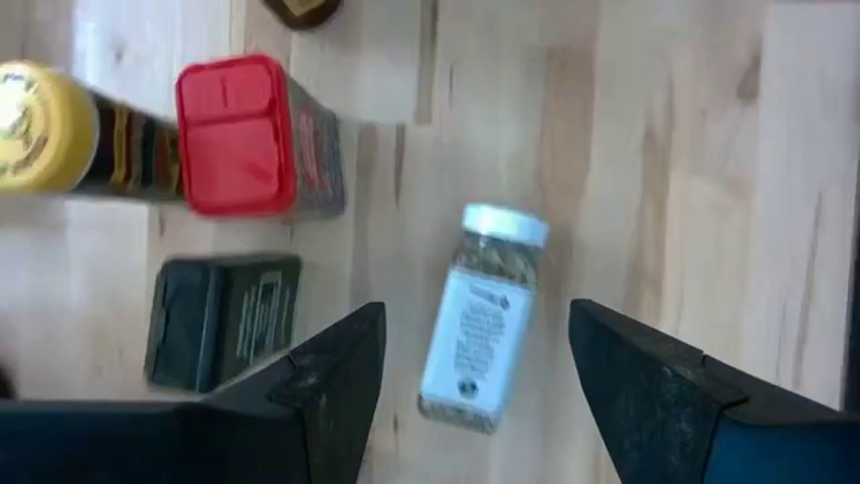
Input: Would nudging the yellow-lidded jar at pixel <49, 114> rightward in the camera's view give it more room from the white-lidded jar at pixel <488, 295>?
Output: No
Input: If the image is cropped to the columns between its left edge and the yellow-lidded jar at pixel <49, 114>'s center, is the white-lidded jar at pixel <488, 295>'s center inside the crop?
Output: No
